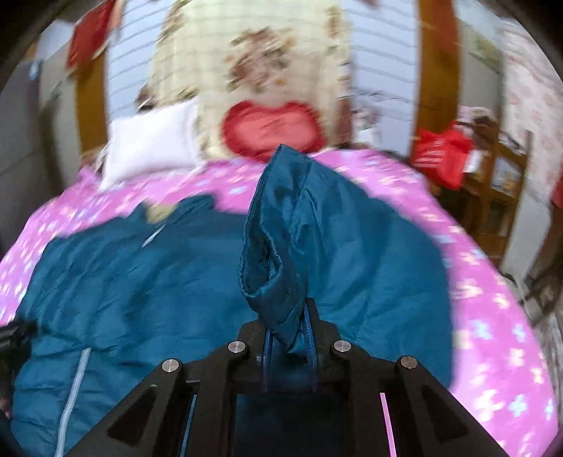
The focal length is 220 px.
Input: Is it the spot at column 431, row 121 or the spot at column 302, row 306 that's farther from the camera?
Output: The spot at column 431, row 121.
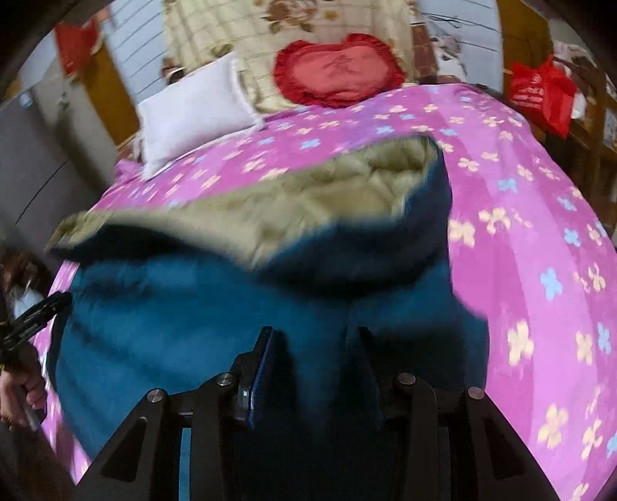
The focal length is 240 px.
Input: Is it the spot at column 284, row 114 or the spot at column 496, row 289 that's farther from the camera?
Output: The spot at column 284, row 114.
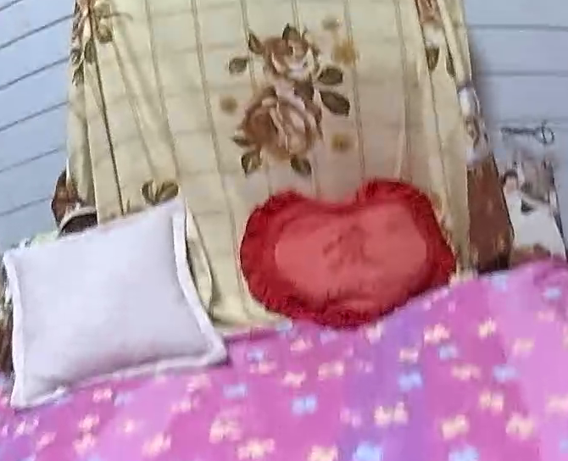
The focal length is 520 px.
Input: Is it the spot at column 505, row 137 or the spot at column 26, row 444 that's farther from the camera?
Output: The spot at column 505, row 137.
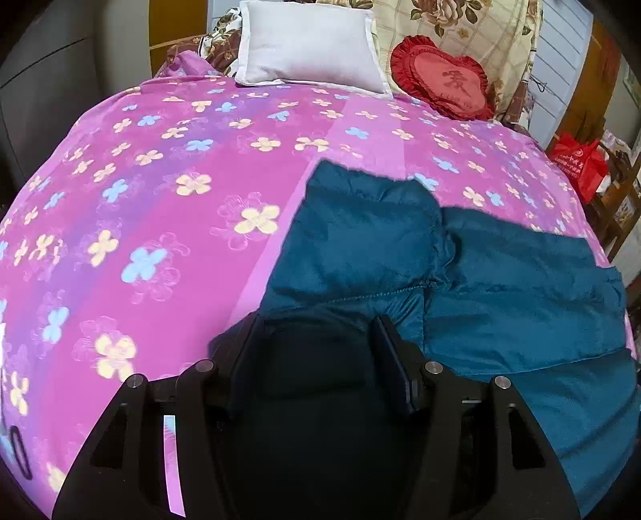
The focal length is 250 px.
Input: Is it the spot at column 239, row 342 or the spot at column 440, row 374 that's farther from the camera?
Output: The spot at column 239, row 342.
